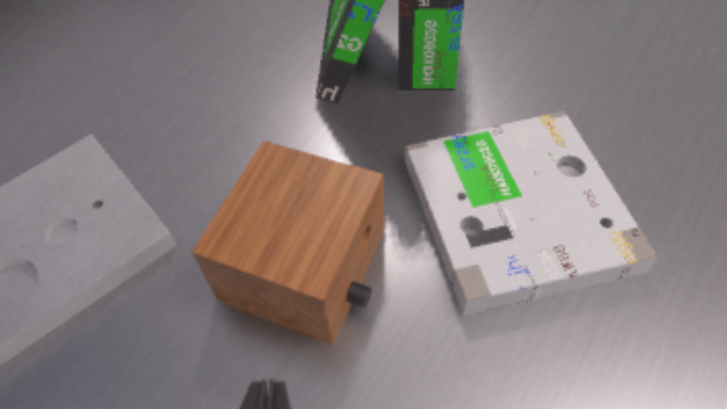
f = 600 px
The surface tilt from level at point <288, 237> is 0 deg.
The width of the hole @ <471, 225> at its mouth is 1 cm.
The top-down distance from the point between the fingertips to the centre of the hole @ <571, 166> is 18 cm.
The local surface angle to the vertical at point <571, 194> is 90 deg.
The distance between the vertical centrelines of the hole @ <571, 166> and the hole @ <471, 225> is 6 cm.
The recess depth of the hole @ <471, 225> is 1 cm.
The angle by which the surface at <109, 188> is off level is 0 deg.
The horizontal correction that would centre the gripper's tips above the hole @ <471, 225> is 13 cm.
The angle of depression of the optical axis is 55 deg.
